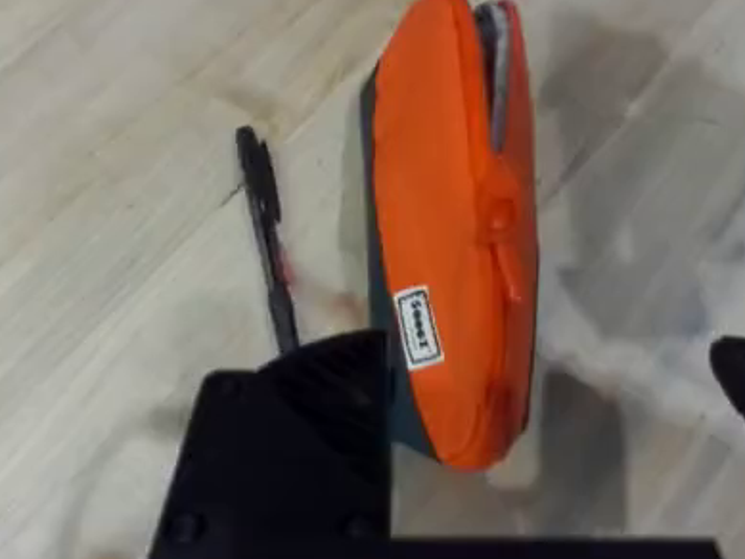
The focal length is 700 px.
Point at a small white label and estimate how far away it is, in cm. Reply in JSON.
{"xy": [416, 328], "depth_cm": 32.3}
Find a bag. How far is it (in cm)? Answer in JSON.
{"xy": [452, 213], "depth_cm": 29.9}
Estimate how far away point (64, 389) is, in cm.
33.9
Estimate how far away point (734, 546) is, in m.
0.366
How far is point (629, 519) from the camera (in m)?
0.361
